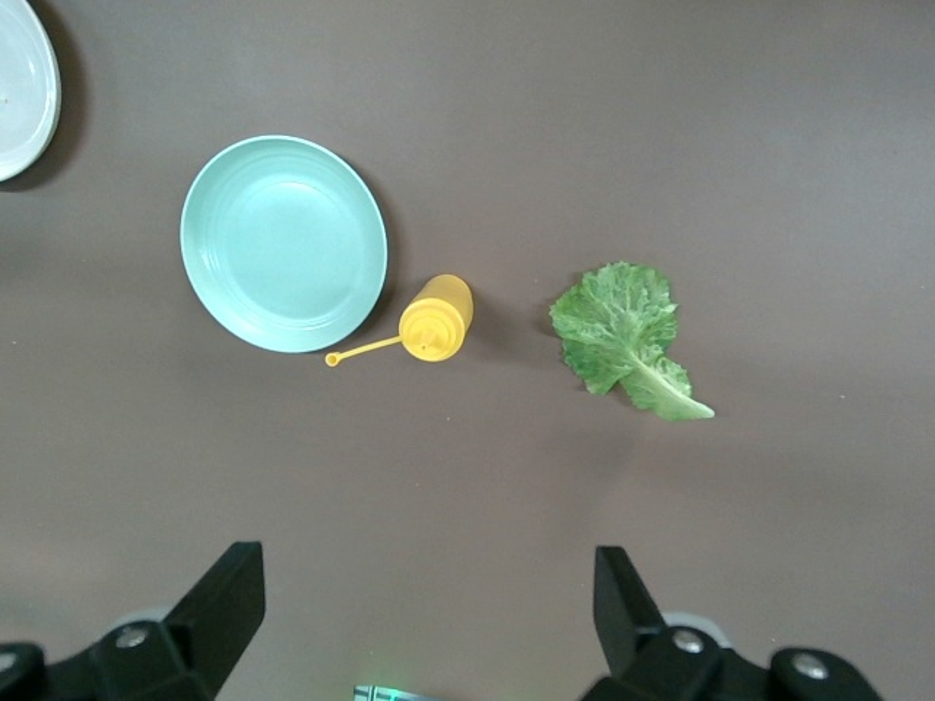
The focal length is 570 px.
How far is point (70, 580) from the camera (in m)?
0.674
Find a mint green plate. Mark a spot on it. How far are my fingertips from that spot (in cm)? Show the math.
Where the fingertips would meet: pixel (433, 558), depth ≈ 16.4 cm
Mint green plate: pixel (284, 234), depth ≈ 53.8 cm
Forward = object depth − fingertip depth = 53.8 − 16.4 = 37.4 cm
Right of the fingertips ≈ -16.8 cm
Down from the fingertips ≈ -17.3 cm
Total distance = √(forward² + right² + down²) = √(37.4² + (-16.8)² + (-17.3)²) = 44.5 cm
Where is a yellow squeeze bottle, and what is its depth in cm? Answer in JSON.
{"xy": [436, 317], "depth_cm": 40.3}
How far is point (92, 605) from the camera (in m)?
0.681
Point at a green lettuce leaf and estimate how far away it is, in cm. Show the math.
Location: (615, 322)
Opposite edges: (599, 271), (646, 407)
Apparent size = √((646 − 599)² + (407 − 271)²) = 144 px
True size ≈ 13.7 cm
Distance = focal length × true size / apparent size = 570 × 13.7 / 144 = 54.2 cm
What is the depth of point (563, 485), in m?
0.586
